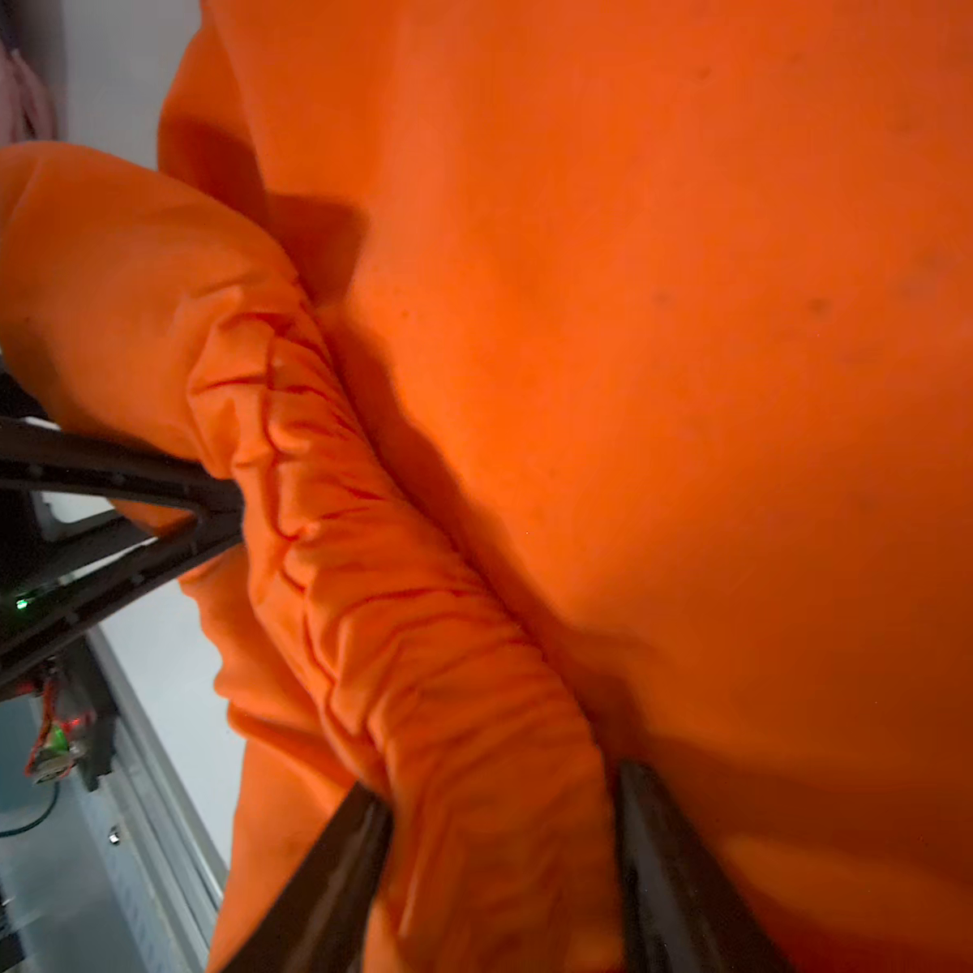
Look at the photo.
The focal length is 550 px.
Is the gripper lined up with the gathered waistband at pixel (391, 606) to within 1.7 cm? No.
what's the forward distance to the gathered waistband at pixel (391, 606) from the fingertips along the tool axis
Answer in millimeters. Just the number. 14
